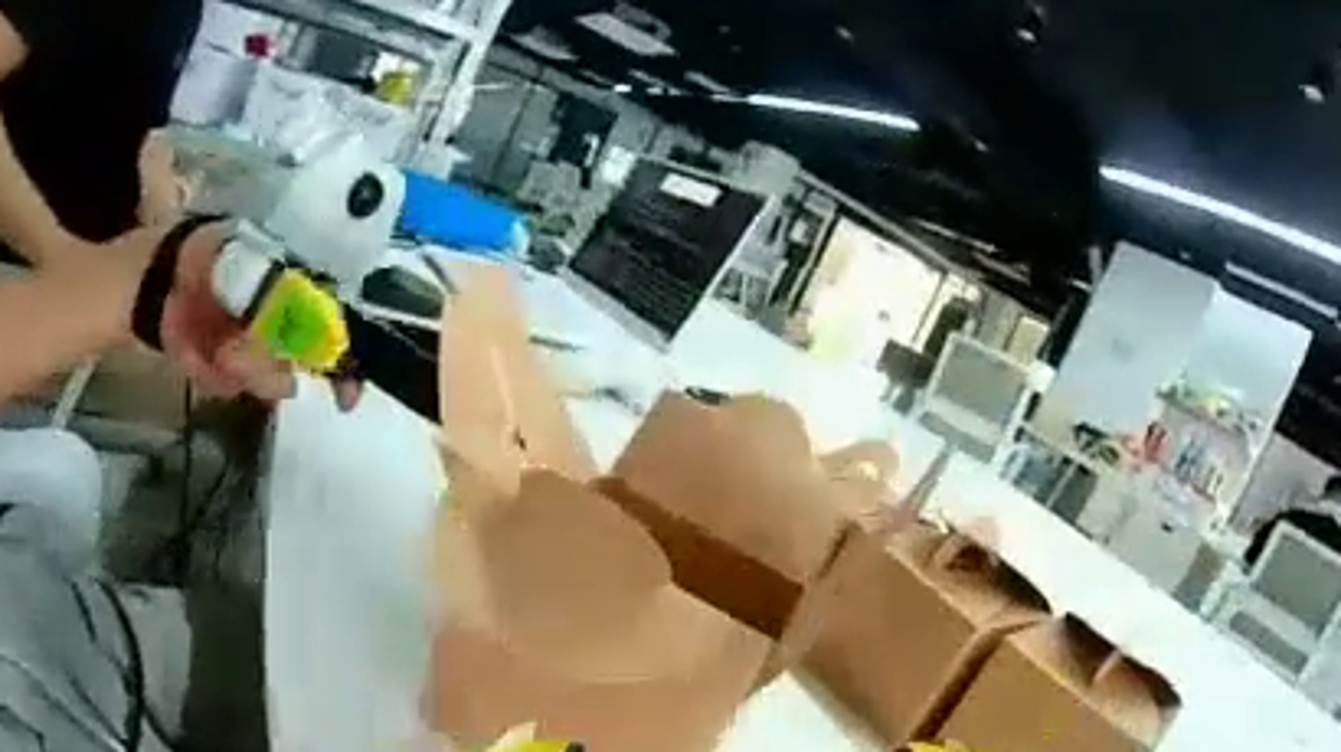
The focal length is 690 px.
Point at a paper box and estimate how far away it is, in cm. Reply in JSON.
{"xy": [747, 508], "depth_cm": 27.3}
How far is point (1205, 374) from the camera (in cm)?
349.1
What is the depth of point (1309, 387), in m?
3.86
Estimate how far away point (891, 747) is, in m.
0.32
